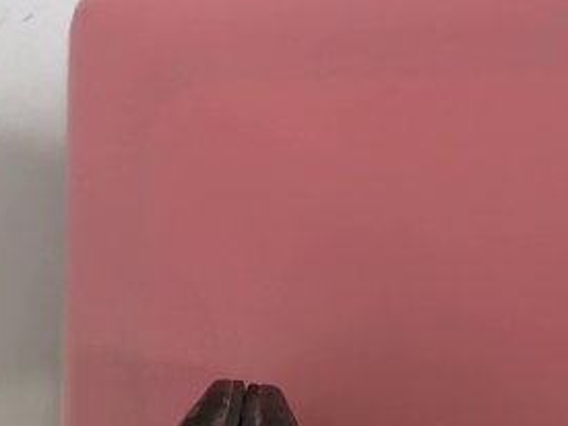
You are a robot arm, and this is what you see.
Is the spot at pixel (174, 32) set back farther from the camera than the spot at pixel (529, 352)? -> yes
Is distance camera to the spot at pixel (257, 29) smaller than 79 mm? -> no
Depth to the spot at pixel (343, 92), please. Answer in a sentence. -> It's 175 mm away.
